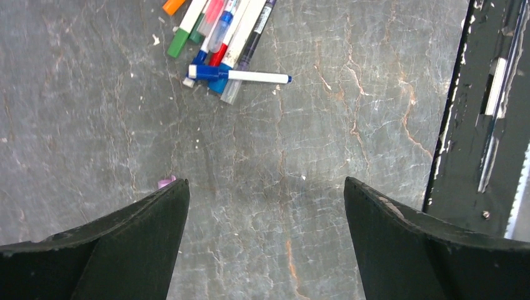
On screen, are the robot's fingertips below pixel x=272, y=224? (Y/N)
N
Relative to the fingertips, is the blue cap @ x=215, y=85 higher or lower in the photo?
Higher
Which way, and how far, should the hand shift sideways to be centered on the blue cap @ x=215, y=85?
Left 0.054 m
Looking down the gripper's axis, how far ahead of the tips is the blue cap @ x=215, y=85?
0.159 m
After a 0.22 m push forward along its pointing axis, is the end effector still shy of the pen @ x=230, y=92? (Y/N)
N
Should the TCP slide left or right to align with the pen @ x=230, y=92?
Left
